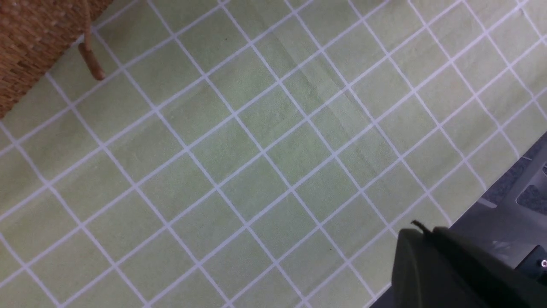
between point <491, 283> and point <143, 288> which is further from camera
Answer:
point <143, 288>
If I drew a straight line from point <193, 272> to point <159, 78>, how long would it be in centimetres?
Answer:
15.5
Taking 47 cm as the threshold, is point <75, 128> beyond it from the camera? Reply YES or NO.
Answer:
NO
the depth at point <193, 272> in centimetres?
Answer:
30.0
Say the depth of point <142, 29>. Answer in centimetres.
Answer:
30.9
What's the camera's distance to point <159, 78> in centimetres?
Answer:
30.8
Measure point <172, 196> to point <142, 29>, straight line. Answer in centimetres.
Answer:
13.6
